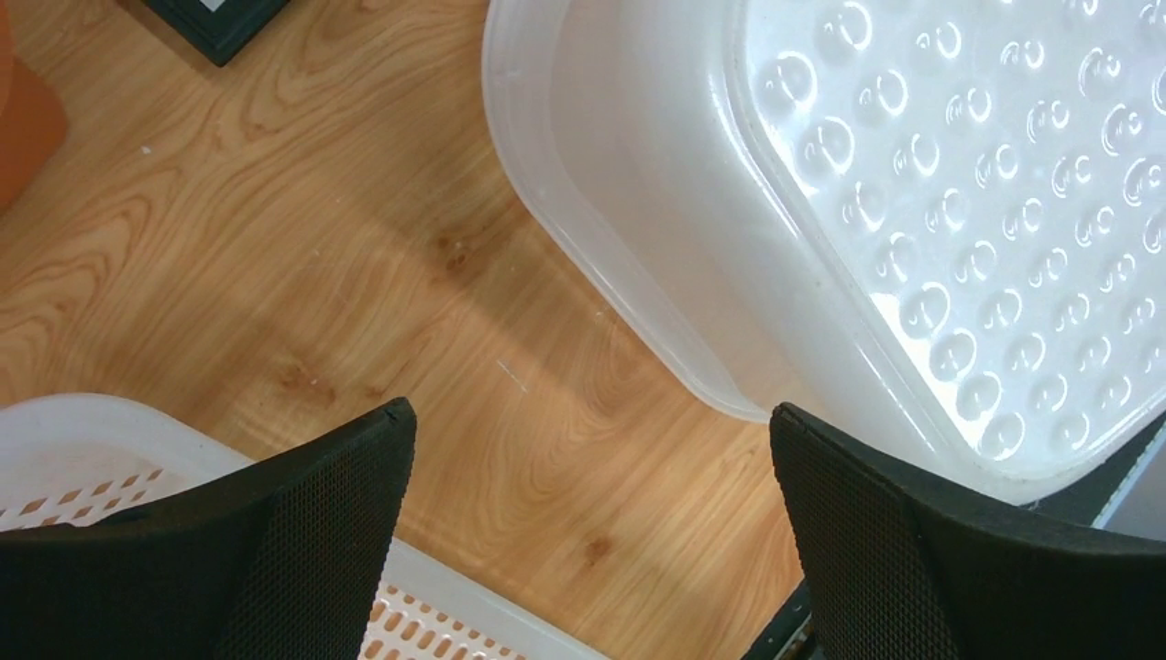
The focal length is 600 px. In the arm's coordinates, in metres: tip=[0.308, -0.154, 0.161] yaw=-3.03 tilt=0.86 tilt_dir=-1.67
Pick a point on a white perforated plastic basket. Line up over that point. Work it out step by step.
White perforated plastic basket: at (99, 454)
Spot straight below the gripper: (525, 360)
Gap right in the picture ≈ -0.134 m
Gap up in the picture ≈ -0.018 m
Picture right, in the arm's axes = (cos(yaw), sin(yaw)) = (cos(-3.03), sin(-3.03)) = (-0.994, -0.111)
Picture up, in the arm's axes = (-sin(yaw), cos(yaw)) = (0.111, -0.994)
Move = gap right · picture right + gap up · picture up = -0.134 · (-0.994, -0.111) + (-0.018) · (0.111, -0.994) = (0.131, 0.033) m
Goal = tip + move = (0.308, -0.154) + (0.131, 0.033) = (0.439, -0.121) m
Length of the move = √(0.131² + 0.033²) = 0.135 m
Lined up to begin with (within 0.02 m)? 0.135 ≥ 0.02, so no
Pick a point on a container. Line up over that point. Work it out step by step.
Container: at (839, 182)
Spot straight below the gripper: (525, 360)
Gap right in the picture ≈ 0.067 m
Gap up in the picture ≈ 0.061 m
Picture right, in the arm's axes = (cos(yaw), sin(yaw)) = (cos(-3.03), sin(-3.03)) = (-0.994, -0.111)
Picture up, in the arm's axes = (-sin(yaw), cos(yaw)) = (0.111, -0.994)
Move = gap right · picture right + gap up · picture up = 0.067 · (-0.994, -0.111) + 0.061 · (0.111, -0.994) = (-0.060, -0.068) m
Goal = tip + move = (0.308, -0.154) + (-0.060, -0.068) = (0.248, -0.222) m
Length of the move = √((-0.060)² + (-0.068)²) = 0.091 m
Lined up to begin with (within 0.02 m)? 0.091 ≥ 0.02, so no
